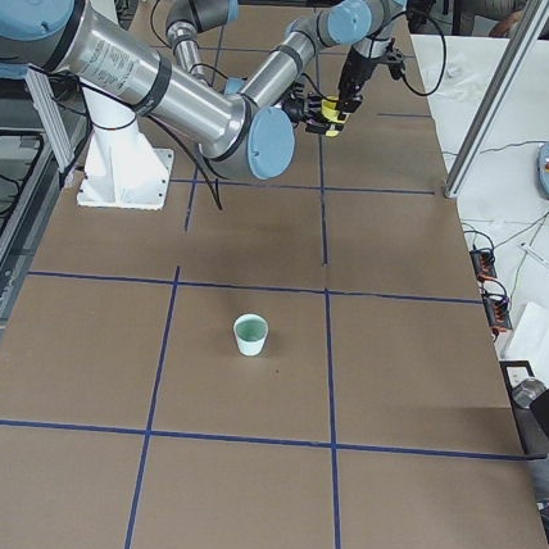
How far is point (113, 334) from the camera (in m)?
1.162
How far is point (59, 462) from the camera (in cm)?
98.5
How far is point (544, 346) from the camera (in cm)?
126.0
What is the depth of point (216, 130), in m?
0.759
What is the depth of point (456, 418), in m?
1.043
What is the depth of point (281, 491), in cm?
95.4
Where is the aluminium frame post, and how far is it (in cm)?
(534, 21), 101.4 cm
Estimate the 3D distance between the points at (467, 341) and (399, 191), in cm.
53.4
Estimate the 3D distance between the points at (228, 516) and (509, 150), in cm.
162.2
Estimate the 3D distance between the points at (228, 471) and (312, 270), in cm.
57.5
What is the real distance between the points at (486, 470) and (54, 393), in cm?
94.6
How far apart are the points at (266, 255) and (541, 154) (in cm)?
114.4
